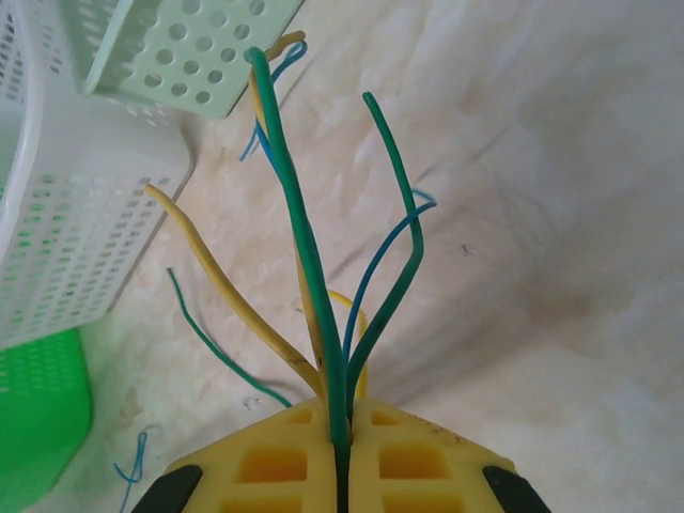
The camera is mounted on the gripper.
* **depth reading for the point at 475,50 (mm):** 162
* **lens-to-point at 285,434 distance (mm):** 73
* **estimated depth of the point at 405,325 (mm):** 176
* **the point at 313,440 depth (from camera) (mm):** 71
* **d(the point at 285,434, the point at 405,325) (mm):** 109
